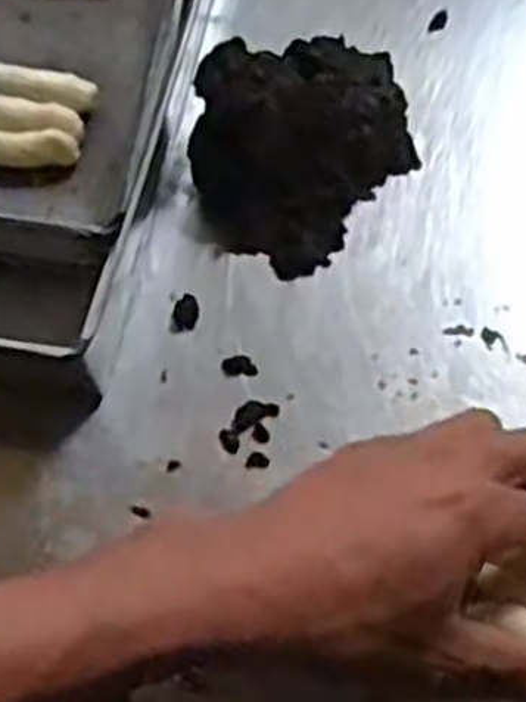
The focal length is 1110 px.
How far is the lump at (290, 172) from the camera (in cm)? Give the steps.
Edge pixels: (303, 40), (303, 277)
Actual size ≈ 11.2 cm
Size in the image = 277 - 40 = 237 px
Depth = focal length * actual size / size in the image = 1110 * 11.2 / 237 = 52.5 cm
